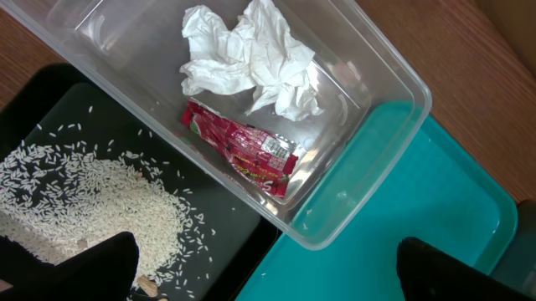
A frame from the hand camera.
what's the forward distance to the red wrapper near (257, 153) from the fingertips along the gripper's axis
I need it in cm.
20.2 centimetres
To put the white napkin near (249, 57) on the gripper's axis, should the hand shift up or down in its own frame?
up
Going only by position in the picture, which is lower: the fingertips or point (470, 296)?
point (470, 296)
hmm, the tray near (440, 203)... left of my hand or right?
right
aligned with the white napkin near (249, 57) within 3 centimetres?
no
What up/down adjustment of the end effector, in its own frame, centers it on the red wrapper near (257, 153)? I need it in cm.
6.4 centimetres down
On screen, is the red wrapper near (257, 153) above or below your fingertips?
above
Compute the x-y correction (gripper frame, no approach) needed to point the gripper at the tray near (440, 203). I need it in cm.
24.4 centimetres right, then 16.4 centimetres down
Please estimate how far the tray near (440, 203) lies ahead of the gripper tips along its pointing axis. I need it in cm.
24.4 centimetres
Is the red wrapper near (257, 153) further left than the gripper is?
yes
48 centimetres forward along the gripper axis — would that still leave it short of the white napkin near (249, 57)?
no
